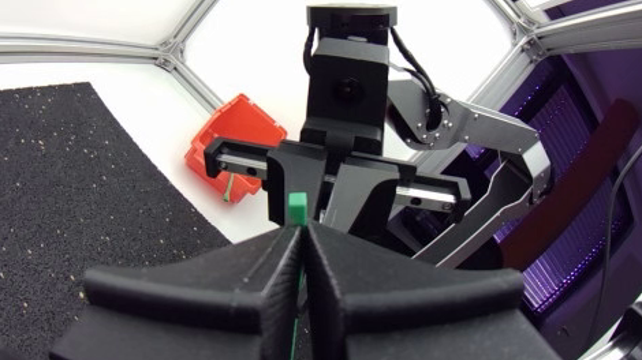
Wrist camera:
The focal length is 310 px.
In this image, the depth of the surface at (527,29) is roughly 60.1 cm.
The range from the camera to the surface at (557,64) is 202.2 cm.
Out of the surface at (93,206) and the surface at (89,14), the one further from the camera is the surface at (89,14).
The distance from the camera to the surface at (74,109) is 35.7 cm.
